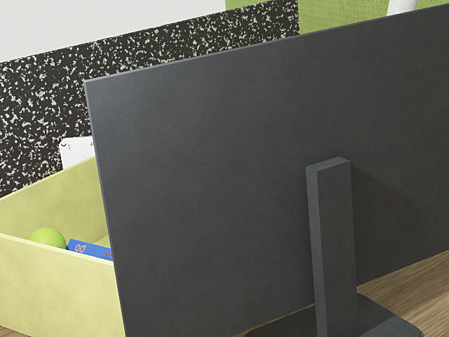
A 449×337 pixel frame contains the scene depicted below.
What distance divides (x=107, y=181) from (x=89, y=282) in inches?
10.10

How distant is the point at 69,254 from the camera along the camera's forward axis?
1.108 m

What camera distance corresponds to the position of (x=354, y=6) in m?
4.786

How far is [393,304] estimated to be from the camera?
1220 millimetres

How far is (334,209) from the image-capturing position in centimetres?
104.4

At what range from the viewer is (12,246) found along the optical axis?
118.2 cm

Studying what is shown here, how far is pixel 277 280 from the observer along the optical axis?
1060 mm

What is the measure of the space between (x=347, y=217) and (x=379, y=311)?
20.8 cm

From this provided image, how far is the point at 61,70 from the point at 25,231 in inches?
25.97

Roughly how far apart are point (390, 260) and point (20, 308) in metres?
0.578

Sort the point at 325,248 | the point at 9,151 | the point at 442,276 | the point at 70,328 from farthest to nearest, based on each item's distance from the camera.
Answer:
the point at 9,151 → the point at 442,276 → the point at 70,328 → the point at 325,248

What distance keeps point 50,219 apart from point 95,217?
0.392 ft

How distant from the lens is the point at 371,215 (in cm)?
111.6

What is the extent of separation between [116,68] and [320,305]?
3.766ft

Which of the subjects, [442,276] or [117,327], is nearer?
[117,327]

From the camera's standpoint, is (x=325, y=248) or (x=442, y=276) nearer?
(x=325, y=248)

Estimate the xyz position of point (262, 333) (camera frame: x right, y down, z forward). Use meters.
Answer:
(0.057, 0.245, 1.162)

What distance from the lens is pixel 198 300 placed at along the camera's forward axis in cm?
100.3

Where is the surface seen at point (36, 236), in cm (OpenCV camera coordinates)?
(-29.8, 10.9, 123.6)

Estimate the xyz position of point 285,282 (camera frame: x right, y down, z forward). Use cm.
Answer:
(8.3, 15.6, 106.8)

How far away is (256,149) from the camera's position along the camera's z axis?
0.990 meters

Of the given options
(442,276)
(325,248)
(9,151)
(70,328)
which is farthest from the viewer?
(9,151)
